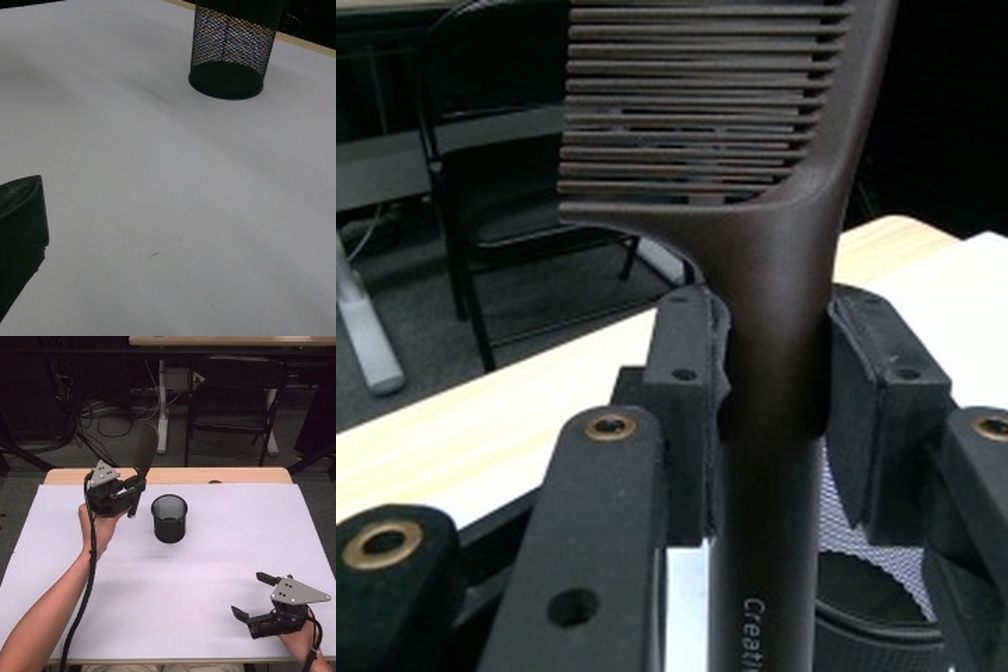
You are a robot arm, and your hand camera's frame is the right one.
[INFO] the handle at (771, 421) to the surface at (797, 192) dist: 3.8cm.
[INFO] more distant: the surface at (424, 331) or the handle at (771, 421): The surface at (424, 331).
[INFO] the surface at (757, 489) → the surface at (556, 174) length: 112.4cm.
